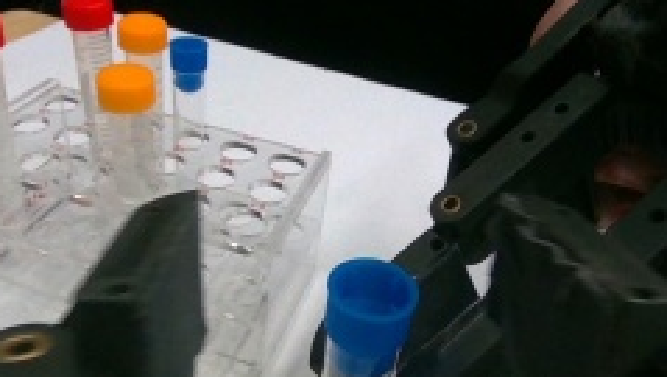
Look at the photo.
The image puts pixel <375, 280> at a depth of 0.112 m.
Pixel <646, 62> has a depth from the camera of 0.139 m.
Of pixel <238, 90> and pixel <12, 20>, the camera is closer to pixel <238, 90>.
Pixel <456, 180> appears at a camera distance of 0.144 m.
Of pixel <129, 302> and pixel <260, 255>, the one with the larger depth is pixel <260, 255>.
The direct distance between pixel <238, 90> and pixel <375, 280> works out to 0.389 m.
